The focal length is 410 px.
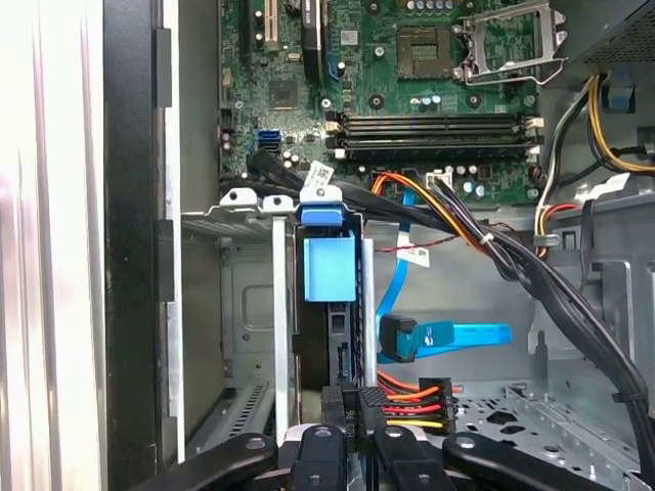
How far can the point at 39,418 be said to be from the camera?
1.061ft

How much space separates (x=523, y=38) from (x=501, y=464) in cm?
32.1

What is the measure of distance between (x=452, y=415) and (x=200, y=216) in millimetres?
138

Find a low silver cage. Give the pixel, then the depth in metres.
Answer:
(248, 308), 0.321 metres

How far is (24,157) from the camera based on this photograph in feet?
1.077

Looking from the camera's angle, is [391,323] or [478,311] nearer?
[391,323]

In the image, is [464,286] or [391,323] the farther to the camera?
[464,286]

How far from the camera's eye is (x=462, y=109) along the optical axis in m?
0.310

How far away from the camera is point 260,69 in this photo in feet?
1.018

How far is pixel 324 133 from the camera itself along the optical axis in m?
0.309

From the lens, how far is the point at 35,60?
1.083 ft

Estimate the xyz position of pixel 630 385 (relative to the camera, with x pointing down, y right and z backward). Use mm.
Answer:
(64, 145, -190)

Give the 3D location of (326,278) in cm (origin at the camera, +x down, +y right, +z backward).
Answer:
(1.2, 0.1, -16.6)

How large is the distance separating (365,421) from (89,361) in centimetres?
28.4

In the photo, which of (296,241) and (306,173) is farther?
(306,173)

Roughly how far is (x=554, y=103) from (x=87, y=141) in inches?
14.84

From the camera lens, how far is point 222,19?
313 millimetres

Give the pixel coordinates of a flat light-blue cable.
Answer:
[447,336]

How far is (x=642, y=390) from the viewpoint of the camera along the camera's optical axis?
0.617ft
